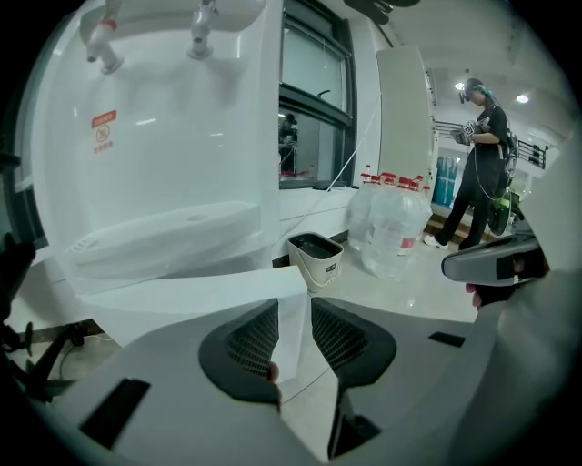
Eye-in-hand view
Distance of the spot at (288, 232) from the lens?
Close to 64.9 cm.

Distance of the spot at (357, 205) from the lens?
Close to 81.6 cm.

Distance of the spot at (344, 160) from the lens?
Close to 123.8 cm.

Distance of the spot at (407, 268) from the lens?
Close to 68.0 cm.

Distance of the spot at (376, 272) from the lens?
Close to 64.3 cm.

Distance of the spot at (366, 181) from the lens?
Close to 82.5 cm.

